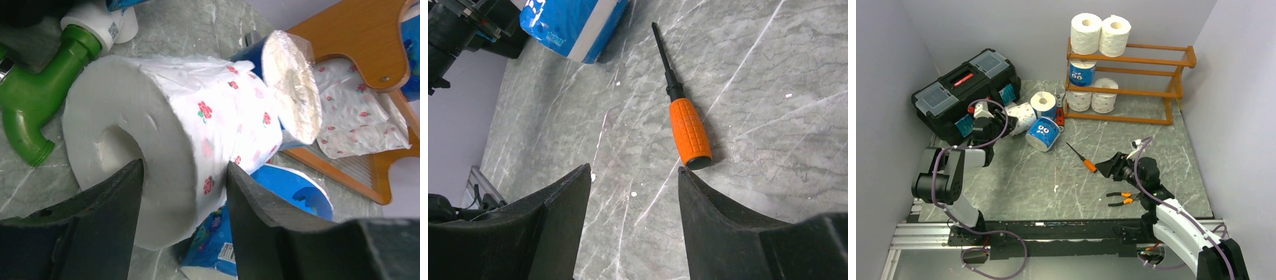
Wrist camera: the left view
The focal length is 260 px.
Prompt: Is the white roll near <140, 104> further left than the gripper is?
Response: Yes.

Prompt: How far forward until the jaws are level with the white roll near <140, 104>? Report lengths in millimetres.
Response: 14 millimetres.

